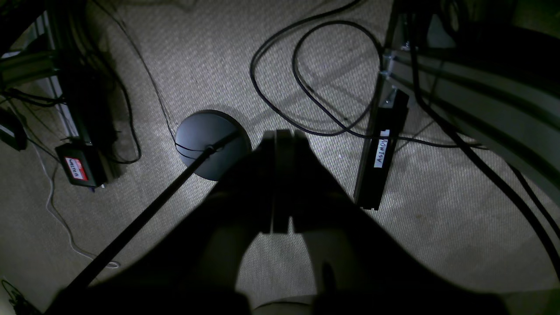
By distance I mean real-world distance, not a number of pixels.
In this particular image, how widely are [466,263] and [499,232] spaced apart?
162 mm

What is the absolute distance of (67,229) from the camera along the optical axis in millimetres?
1046

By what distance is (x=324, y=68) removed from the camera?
0.629 metres

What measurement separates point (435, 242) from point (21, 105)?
1.492 meters

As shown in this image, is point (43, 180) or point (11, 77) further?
point (43, 180)

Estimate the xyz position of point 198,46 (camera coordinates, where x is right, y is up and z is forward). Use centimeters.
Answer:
(-23.5, 31.0, 64.5)

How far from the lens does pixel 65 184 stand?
930 millimetres

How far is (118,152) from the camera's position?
2.719 feet

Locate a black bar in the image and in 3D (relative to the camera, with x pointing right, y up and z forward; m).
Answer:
[381, 158], at (0.274, 0.006, 0.676)

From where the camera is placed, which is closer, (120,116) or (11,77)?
(11,77)

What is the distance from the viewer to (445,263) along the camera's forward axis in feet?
2.830

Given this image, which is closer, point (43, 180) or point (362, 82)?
point (362, 82)

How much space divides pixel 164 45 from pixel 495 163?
100.6 cm

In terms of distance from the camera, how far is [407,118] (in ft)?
2.202

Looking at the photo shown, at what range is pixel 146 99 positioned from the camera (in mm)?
733

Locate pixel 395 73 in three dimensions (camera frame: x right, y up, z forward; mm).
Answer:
(240, 188, 512)

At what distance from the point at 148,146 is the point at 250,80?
0.428 meters

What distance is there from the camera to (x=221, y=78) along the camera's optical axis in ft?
2.212
